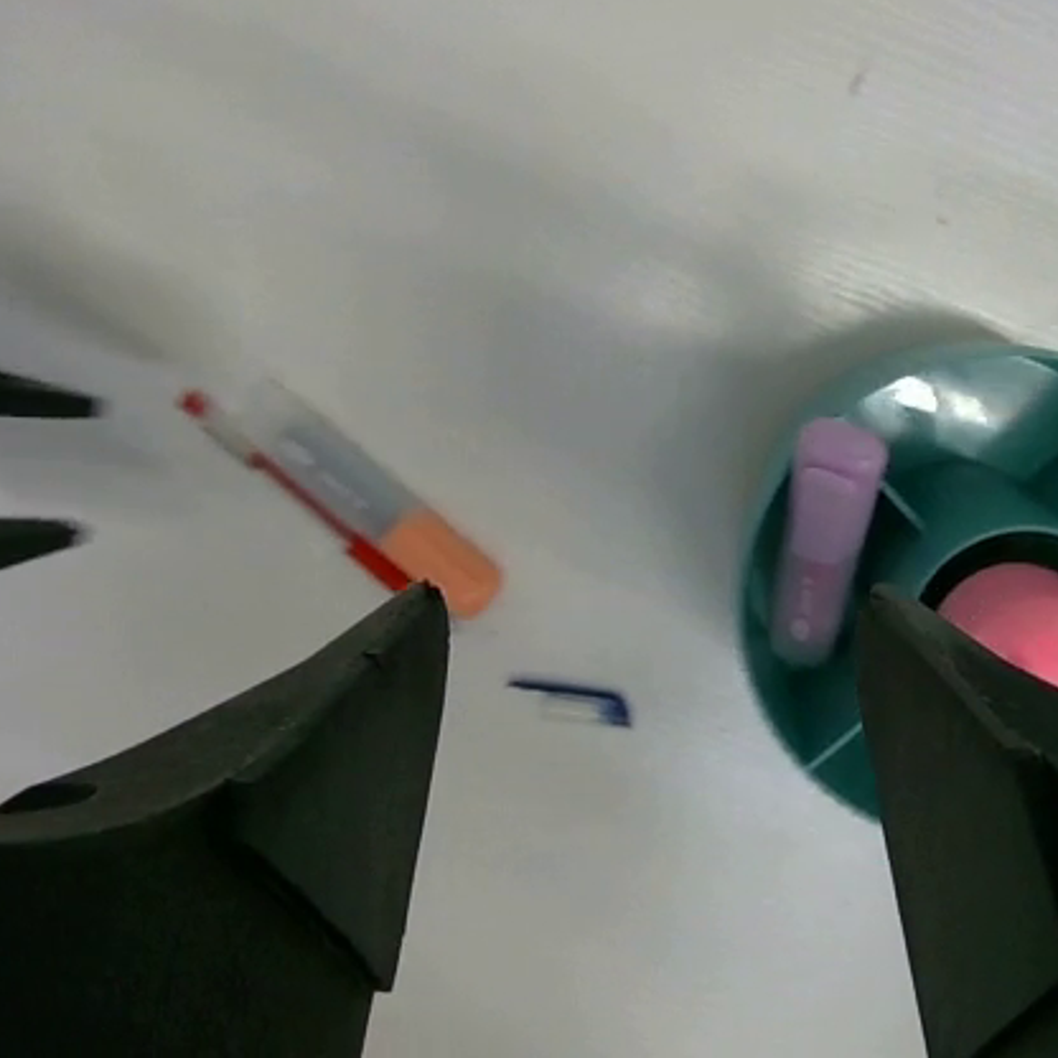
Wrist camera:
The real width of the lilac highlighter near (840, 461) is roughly 2 centimeters.
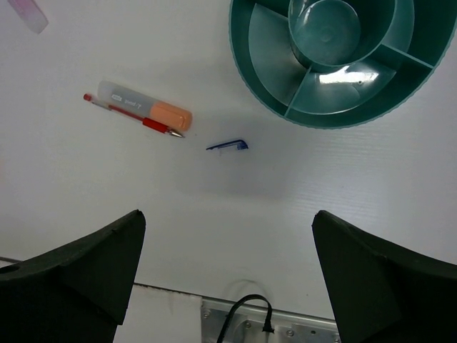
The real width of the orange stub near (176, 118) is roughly 2 centimeters.
